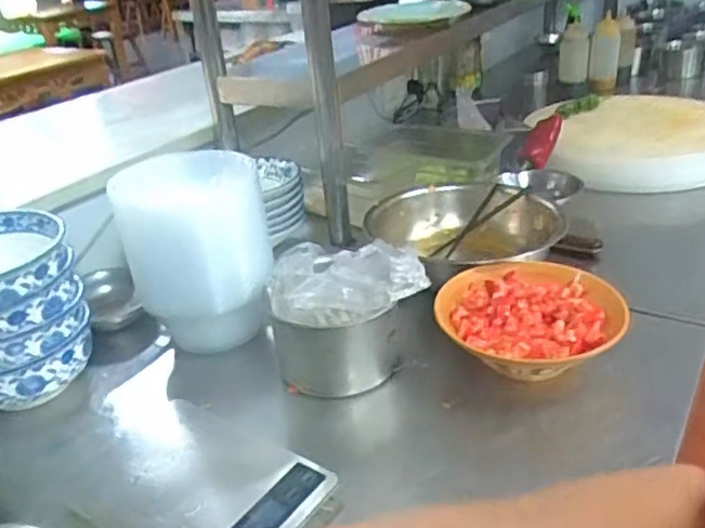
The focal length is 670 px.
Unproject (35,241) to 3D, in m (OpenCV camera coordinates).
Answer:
(-0.364, -0.025, 0.774)

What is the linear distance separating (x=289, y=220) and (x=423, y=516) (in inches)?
30.96

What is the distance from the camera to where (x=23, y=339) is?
712 mm

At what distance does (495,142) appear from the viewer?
4.199 feet

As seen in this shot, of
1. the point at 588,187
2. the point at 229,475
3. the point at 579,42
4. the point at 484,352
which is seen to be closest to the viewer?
the point at 484,352

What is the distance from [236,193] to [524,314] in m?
0.367

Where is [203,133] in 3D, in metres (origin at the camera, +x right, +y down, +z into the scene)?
(-0.265, -0.232, 1.197)

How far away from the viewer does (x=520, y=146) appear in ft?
3.890

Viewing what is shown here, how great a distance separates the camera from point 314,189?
1.162 metres

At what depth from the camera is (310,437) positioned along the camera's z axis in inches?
26.81

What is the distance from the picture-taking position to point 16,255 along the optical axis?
76.3 cm

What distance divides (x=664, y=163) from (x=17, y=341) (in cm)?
102.1

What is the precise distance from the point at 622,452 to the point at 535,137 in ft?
2.268

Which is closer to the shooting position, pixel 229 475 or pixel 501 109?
pixel 229 475

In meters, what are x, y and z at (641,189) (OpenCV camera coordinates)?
(0.508, -0.130, 1.185)

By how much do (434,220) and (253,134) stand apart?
370 mm

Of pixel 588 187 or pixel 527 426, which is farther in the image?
pixel 588 187

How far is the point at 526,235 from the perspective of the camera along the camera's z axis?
3.373ft

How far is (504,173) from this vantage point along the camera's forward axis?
1.167m

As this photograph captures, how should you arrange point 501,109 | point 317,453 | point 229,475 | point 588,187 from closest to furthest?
1. point 317,453
2. point 229,475
3. point 588,187
4. point 501,109

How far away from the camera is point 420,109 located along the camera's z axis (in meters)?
1.749

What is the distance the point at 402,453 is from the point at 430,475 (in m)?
0.037

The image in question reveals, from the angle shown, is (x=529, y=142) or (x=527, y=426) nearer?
(x=527, y=426)
